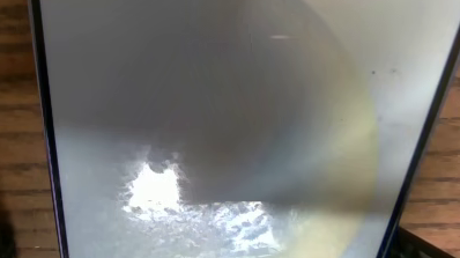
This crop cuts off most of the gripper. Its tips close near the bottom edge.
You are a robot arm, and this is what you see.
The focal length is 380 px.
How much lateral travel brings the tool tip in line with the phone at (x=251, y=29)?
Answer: 0.013 metres to the right
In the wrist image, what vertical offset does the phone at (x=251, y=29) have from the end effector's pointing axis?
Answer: 0.057 metres up
